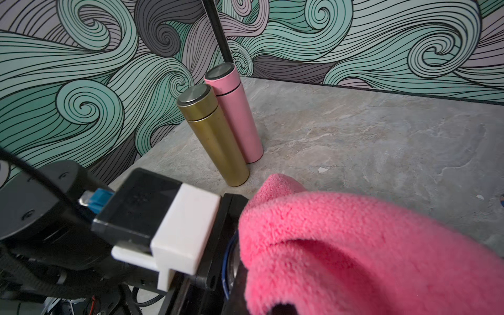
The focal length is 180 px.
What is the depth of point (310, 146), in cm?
45.5
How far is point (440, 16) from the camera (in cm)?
39.1
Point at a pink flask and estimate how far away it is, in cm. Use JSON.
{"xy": [221, 77], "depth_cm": 31.2}
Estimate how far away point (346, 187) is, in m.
0.363
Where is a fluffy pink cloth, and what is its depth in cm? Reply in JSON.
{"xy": [303, 257], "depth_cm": 5.7}
